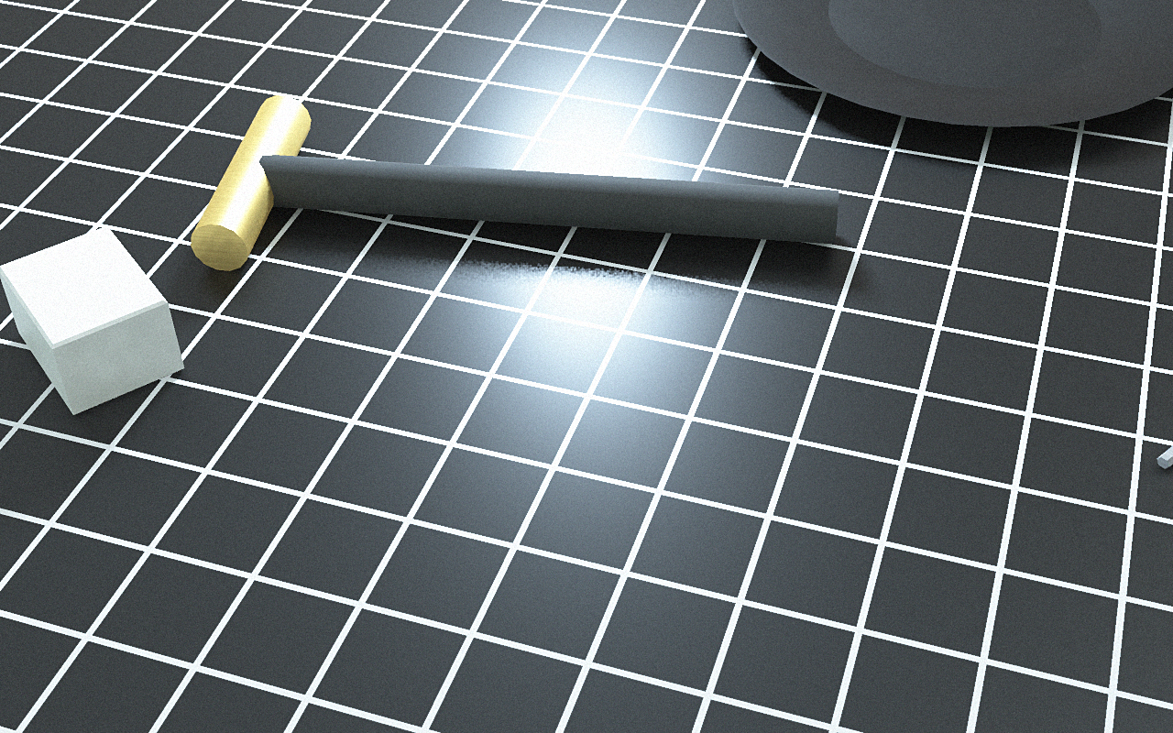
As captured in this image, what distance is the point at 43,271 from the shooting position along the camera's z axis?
2.183 ft

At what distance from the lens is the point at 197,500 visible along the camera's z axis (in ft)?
2.025

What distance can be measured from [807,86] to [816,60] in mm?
14

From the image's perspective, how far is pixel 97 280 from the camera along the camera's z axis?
25.99 inches

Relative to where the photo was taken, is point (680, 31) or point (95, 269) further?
point (680, 31)

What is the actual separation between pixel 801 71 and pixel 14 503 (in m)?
0.447

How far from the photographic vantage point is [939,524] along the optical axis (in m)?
0.601

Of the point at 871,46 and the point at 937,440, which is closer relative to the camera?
the point at 937,440

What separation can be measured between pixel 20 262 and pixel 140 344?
6.9 centimetres

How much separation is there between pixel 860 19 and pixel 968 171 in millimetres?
149

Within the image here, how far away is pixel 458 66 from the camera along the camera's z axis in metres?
0.860

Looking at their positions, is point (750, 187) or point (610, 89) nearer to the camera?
point (750, 187)

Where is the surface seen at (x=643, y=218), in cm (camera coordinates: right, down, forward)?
(2.7, -6.9, 72.8)

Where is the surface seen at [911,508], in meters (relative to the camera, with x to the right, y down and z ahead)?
(0.126, 0.055, 0.607)

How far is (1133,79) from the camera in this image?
2.671 feet

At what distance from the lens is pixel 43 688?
0.550 meters

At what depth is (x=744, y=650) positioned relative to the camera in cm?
55.8
